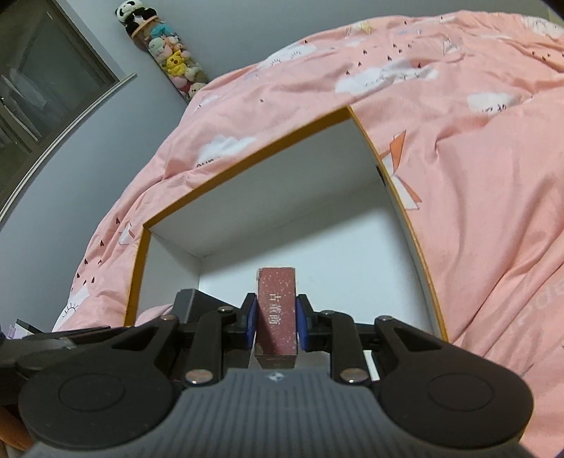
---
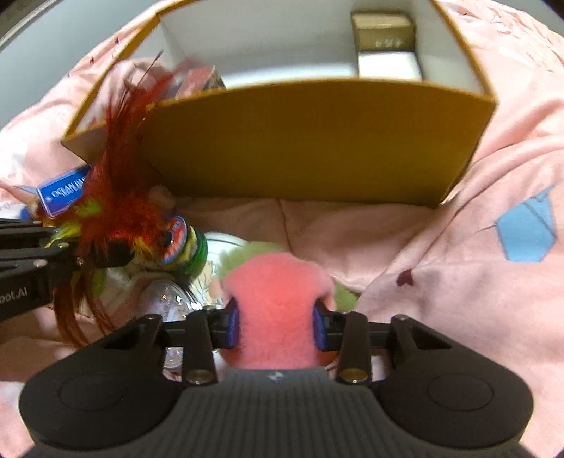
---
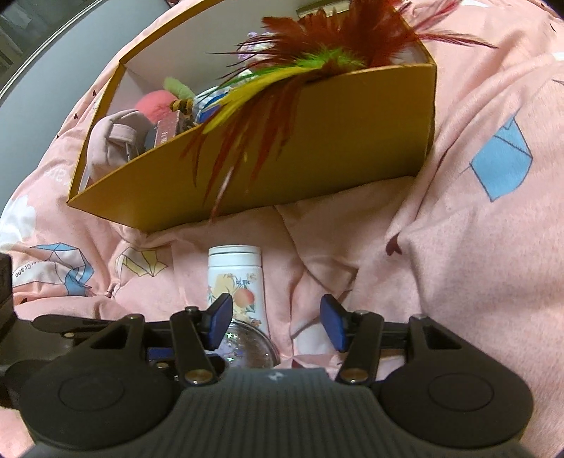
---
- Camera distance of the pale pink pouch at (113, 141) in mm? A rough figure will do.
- 190 mm.
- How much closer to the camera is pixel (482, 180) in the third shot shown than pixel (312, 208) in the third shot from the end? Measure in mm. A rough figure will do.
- 224 mm.
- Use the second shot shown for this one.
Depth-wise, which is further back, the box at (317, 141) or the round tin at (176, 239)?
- The round tin.
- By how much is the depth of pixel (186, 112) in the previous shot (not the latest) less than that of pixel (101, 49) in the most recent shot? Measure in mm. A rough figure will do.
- 906 mm.
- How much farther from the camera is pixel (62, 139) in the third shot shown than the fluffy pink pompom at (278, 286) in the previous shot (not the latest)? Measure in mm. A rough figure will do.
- 161 mm.
